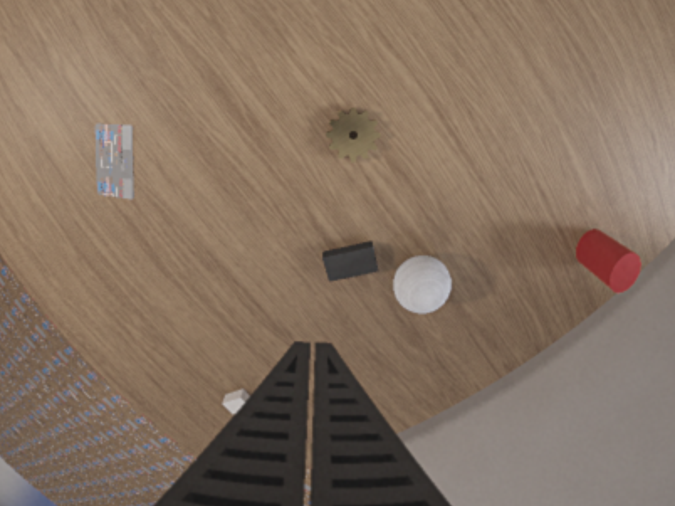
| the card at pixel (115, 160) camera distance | 369 mm. |
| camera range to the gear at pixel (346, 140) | 350 mm. |
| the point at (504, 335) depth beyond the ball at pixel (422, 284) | 96 mm. |
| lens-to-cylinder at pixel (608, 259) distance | 345 mm. |
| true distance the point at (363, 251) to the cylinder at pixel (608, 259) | 276 mm. |
